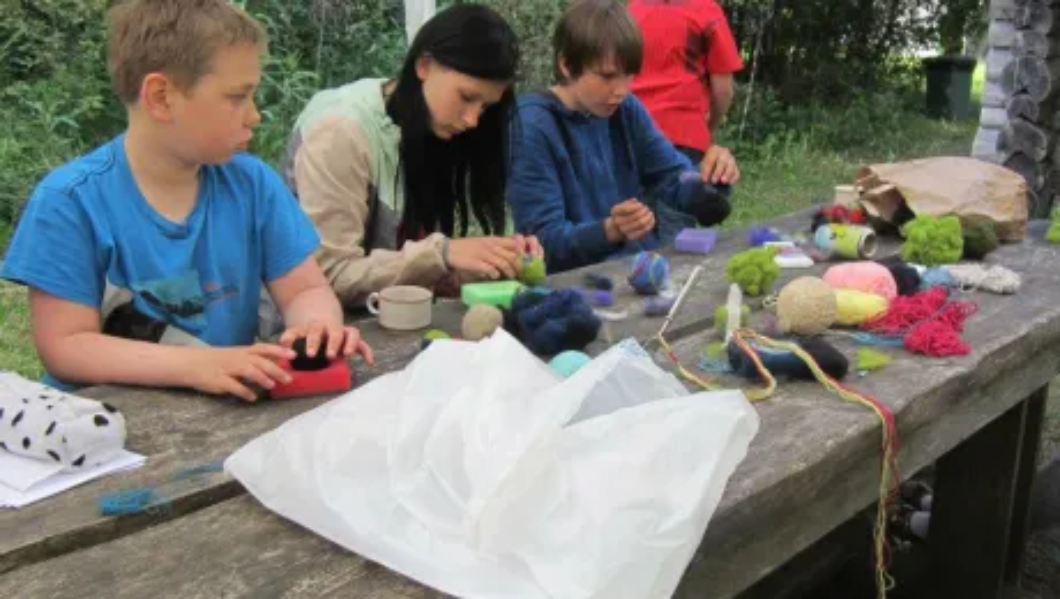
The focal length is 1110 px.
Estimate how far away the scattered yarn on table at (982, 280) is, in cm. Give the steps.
Opposite edges: (944, 268), (1020, 275)
Physical size ≈ 16.6 cm
Size in the image = √((1020 - 944)² + (275 - 268)²) = 76 px
Depth = focal length × physical size / size in the image = 1110 × 16.6 / 76 = 242.4 cm
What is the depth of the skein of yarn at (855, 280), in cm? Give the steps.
Opposite edges: (824, 273), (897, 287)
Physical size ≈ 15.2 cm
Size in the image = √((897 - 824)² + (287 - 273)²) = 74 px
Depth = focal length × physical size / size in the image = 1110 × 15.2 / 74 = 228.0 cm
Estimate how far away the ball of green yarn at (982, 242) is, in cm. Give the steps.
Opposite edges: (980, 219), (980, 260)
Physical size ≈ 9.8 cm
Size in the image = 260 - 219 = 41 px
Depth = focal length × physical size / size in the image = 1110 × 9.8 / 41 = 265.3 cm
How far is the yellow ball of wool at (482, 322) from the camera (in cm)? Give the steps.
Opposite edges: (461, 322), (503, 322)
Physical size ≈ 7.5 cm
Size in the image = 503 - 461 = 42 px
Depth = focal length × physical size / size in the image = 1110 × 7.5 / 42 = 198.2 cm
